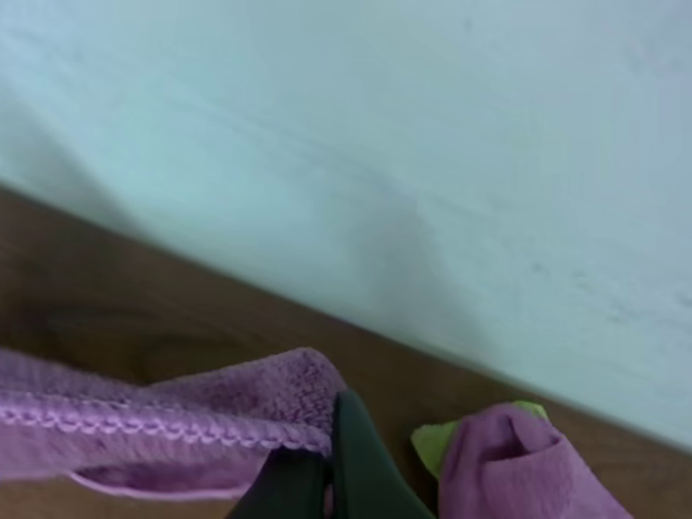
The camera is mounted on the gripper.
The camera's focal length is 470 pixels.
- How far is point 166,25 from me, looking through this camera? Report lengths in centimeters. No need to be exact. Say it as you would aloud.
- thirty-three centimetres
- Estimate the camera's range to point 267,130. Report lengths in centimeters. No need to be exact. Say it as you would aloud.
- thirty-seven centimetres
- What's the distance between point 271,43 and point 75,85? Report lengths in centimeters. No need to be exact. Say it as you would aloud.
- eighteen centimetres
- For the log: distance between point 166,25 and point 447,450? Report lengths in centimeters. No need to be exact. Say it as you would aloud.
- forty centimetres
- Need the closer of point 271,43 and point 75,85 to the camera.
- point 271,43
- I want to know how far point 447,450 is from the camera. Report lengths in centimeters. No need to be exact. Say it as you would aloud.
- forty-one centimetres
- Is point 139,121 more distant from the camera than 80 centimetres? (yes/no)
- no
